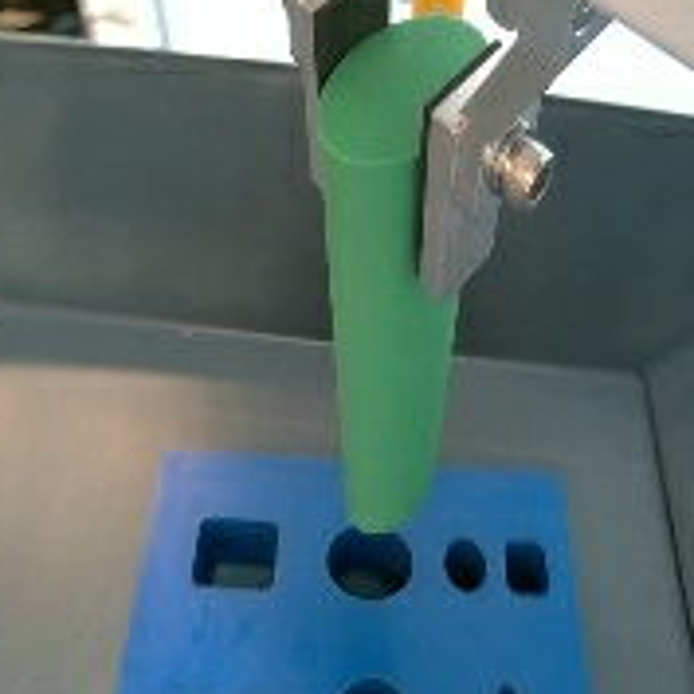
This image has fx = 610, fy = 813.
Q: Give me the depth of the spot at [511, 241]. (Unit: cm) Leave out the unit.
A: 40.0
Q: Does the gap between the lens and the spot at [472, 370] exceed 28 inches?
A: No.
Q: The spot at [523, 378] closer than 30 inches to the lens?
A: Yes.
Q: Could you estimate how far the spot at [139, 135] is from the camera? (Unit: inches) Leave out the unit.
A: 15.1
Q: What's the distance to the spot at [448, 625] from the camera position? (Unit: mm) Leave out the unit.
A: 314
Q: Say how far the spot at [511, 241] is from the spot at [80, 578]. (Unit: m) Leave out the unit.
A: 0.312
